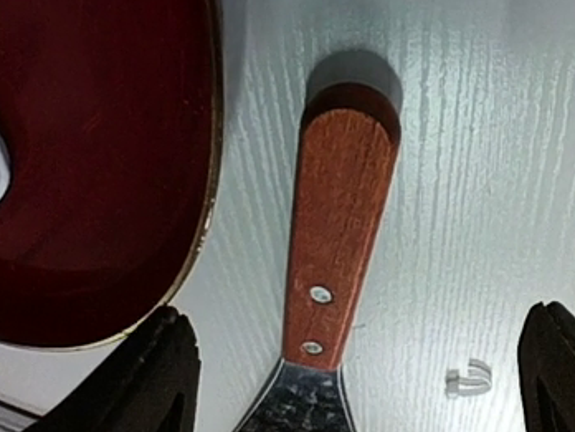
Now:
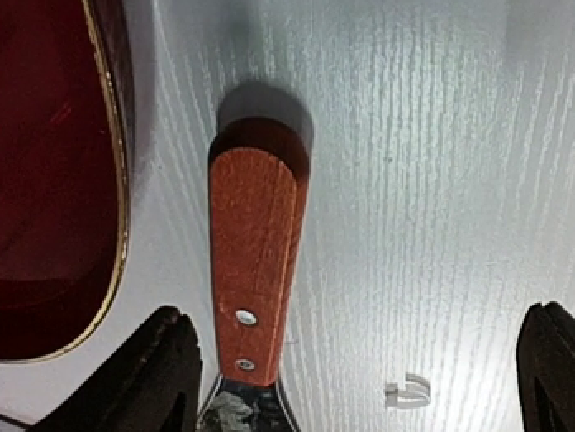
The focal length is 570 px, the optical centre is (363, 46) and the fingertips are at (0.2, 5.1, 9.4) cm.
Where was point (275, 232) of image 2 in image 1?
[363, 199]
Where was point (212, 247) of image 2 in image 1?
[294, 218]
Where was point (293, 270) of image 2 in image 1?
[374, 242]
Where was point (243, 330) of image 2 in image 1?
[316, 308]
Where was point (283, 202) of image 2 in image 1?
[376, 165]
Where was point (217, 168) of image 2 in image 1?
[312, 131]
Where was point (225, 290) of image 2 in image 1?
[303, 264]
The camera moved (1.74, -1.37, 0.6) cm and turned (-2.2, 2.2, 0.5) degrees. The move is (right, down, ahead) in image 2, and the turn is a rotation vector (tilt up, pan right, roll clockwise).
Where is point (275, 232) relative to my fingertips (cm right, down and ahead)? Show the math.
Match in image 1: (363, 199)
Lens distortion: small
Without the rotation = (363, 199) rotated by (2.2, -2.2, -0.5) degrees = (342, 176)
Shift in x = 342 - 275 = 67 px
Pixels from centre = 342 - 363 = -21 px
Depth = (focal length × move right - pixels from centre × move ahead) / shift = (570 × 1.74 - (-21) × 0.6) / 67 = (991.8 - (-12.6)) / 67 = 1004.4 / 67 = 15.0 cm
Right of the camera ≈ -2.4 cm
Down from the camera ≈ 5.1 cm
From the fingertips = (right, down, depth) - fingertips = (-2.4, 5.1, 15.0) - (0.2, 5.1, 9.4) = (-2.6, 0.0, 5.6) cm
Would closing now pinch that exact spot? no
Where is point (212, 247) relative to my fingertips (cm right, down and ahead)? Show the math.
Match in image 1: (294, 218)
Lens distortion: too large to triangulate
Estimated depth ≈ 14.8 cm
Right of the camera ≈ -4.2 cm
Down from the camera ≈ 5.6 cm
From the fingertips = (right, down, depth) - fingertips = (-4.2, 5.6, 14.8) - (0.2, 5.1, 9.4) = (-4.4, 0.5, 5.4) cm
Would closing now pinch that exact spot? no
